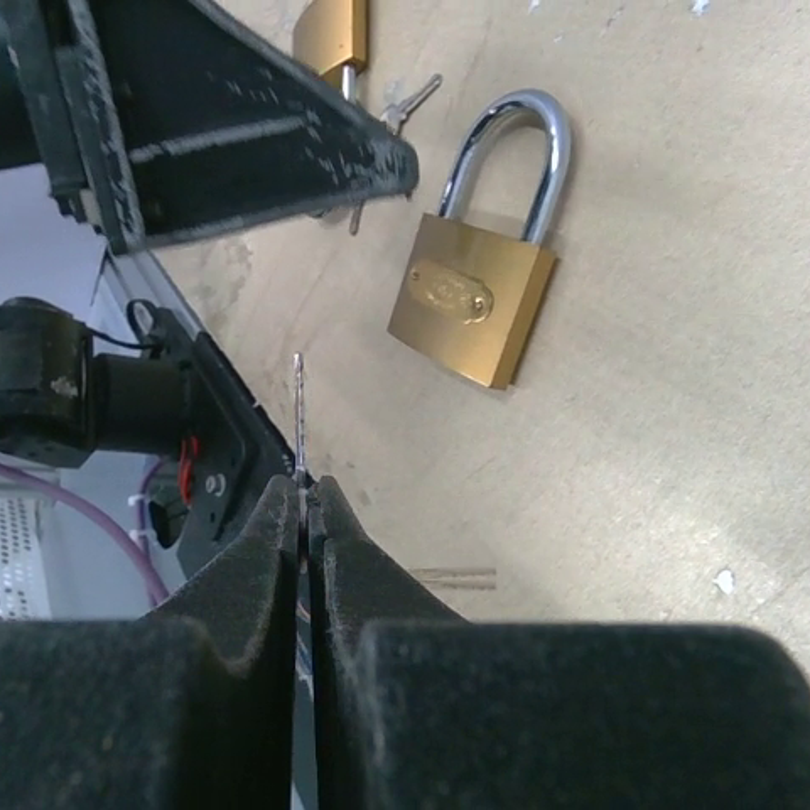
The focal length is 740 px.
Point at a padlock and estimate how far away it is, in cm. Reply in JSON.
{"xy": [480, 270], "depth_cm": 25.9}
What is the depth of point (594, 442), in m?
0.229
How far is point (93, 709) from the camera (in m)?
0.032
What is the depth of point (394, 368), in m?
0.321
